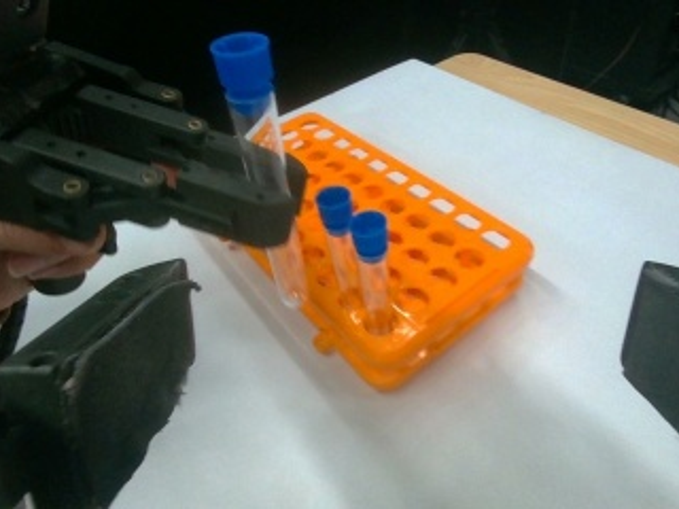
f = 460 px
distance camera the point at (312, 136) Answer: 385 mm
What distance separates the tube seen at (262, 160) from the camera? Answer: 151 mm
Check whether the distance from the camera to the point at (486, 117) exceeds 1000 mm. Yes or no? Answer: No
Using depth, how far is the orange rack seen at (442, 244) from the tube seen at (262, 160)? Answer: 164 mm
Report the depth value at the orange rack seen at (442, 244). Answer: 286 mm
Out of the point at (448, 414) and the point at (238, 302), which is closer in? Answer: The point at (448, 414)
